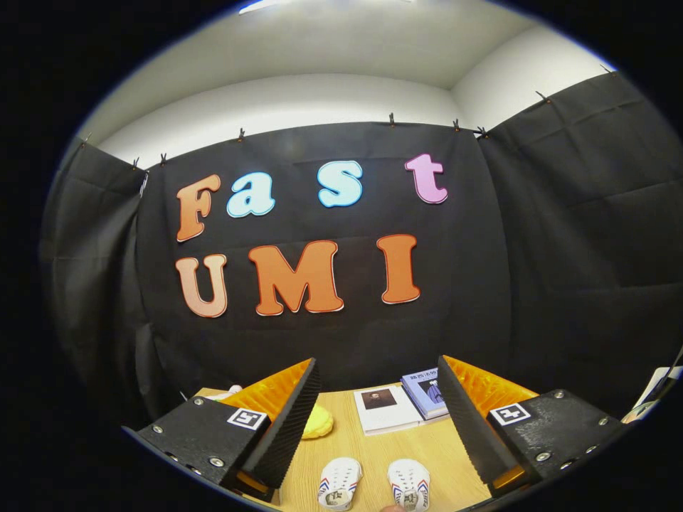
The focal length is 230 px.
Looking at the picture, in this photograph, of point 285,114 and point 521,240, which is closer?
point 521,240

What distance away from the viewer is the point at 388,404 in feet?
1.886

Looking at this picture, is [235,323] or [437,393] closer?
[437,393]

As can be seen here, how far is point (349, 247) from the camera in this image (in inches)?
35.31

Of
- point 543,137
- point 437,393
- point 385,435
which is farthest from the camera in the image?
point 543,137

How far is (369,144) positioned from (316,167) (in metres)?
0.284

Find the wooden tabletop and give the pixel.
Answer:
[442, 448]

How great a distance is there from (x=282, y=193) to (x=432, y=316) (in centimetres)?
85.1

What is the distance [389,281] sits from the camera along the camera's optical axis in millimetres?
878

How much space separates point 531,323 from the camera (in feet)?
2.375

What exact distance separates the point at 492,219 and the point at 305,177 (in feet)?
2.908

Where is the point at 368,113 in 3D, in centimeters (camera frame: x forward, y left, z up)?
(126.0, -12.9, 107.7)

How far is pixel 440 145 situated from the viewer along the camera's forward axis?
0.982 metres

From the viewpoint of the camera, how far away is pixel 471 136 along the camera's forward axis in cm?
101.2

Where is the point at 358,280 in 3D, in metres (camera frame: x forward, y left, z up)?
(0.879, -0.065, -0.106)

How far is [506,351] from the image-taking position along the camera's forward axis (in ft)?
2.703

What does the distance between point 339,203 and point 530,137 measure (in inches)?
39.34

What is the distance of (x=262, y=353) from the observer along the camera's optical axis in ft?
2.768
